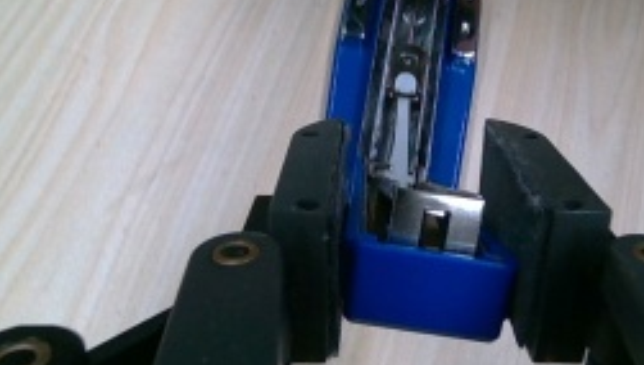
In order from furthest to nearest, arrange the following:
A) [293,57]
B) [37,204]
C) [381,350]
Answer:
[293,57]
[37,204]
[381,350]

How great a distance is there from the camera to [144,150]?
21.6cm

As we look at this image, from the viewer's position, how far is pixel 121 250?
0.662ft

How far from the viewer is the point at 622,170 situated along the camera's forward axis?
20.9 cm

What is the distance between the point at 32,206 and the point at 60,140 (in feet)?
0.09

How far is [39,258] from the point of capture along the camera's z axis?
20.1cm

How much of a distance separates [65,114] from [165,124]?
3.8 cm

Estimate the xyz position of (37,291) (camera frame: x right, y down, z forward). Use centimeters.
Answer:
(-9.5, 3.6, 19.7)

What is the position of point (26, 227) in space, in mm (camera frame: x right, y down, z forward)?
(-102, 16, 206)

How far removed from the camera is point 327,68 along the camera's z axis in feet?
0.75

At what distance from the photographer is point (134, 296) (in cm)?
19.6

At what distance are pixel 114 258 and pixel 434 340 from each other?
0.373 feet

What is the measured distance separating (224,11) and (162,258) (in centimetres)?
10.7

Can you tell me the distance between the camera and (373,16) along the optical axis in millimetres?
219

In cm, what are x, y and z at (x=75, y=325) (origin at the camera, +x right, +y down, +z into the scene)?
(-8.0, 4.7, 19.3)

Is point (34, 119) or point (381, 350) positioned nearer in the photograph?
point (381, 350)

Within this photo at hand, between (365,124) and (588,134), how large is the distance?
93mm

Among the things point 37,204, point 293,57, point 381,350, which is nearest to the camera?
point 381,350

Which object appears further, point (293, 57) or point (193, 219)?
point (293, 57)

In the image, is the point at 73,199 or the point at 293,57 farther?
the point at 293,57

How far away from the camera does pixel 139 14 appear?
0.24 metres

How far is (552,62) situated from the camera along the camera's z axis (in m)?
0.23

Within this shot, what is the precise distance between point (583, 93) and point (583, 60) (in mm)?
17
